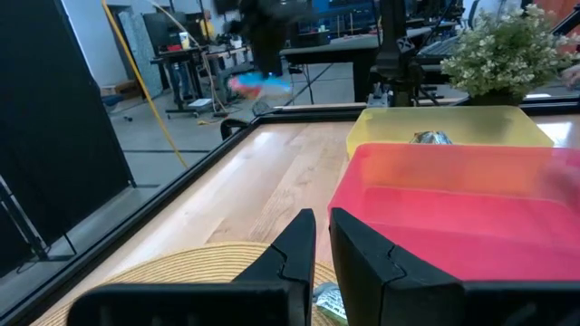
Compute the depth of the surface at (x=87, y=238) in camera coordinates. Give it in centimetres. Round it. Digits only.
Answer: 177
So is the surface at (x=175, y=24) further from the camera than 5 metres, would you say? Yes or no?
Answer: no
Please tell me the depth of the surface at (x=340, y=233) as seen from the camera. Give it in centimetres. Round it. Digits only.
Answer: 9
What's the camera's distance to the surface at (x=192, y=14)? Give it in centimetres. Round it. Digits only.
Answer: 374
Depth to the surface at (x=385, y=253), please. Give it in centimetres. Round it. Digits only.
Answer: 7
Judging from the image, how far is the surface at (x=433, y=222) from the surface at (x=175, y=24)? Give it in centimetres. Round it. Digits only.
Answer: 420
